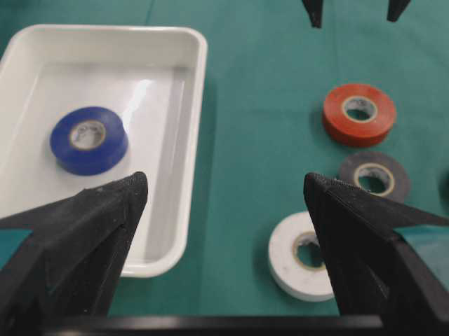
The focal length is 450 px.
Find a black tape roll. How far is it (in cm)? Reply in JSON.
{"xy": [374, 164], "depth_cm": 43.5}
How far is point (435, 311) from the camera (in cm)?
8.5
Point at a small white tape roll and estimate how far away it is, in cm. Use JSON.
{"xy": [307, 283], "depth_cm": 37.2}
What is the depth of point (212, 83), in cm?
52.4
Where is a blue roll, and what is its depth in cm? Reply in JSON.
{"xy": [88, 139], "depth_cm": 47.0}
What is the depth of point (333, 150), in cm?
46.9
